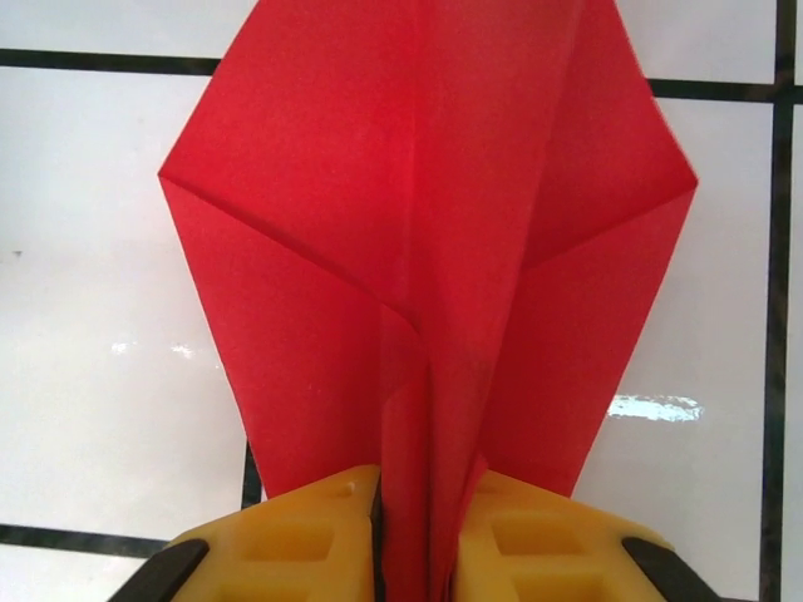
Operator: How far in front of the end effector tip, along its axis, is the paper plane at pixel (427, 251)?
Robot: The paper plane at pixel (427, 251) is 21mm ahead.
Operator: Using the camera on the wrist, should the hand be nudged up or down to point right at the paper plane at pixel (427, 251)?
Robot: It's up.
Operator: The gripper needs to line up with the paper plane at pixel (427, 251); what side-to-side move does that take?
Robot: About 3mm right, I think.
